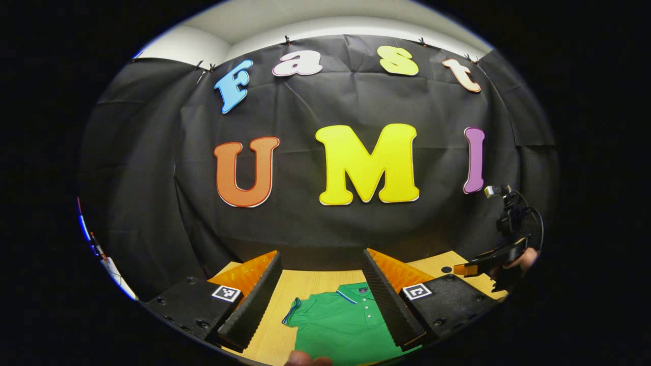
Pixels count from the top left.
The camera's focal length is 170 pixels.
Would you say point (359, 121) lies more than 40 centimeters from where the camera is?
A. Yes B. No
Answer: A
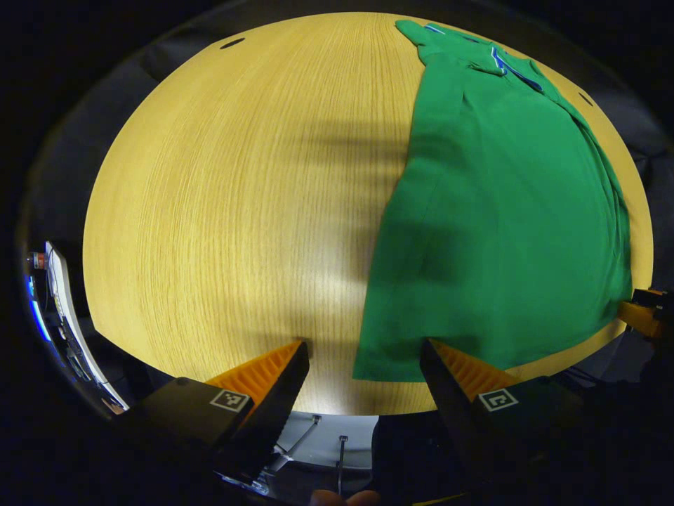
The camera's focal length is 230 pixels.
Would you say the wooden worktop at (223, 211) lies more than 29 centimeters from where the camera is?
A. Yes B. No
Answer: B
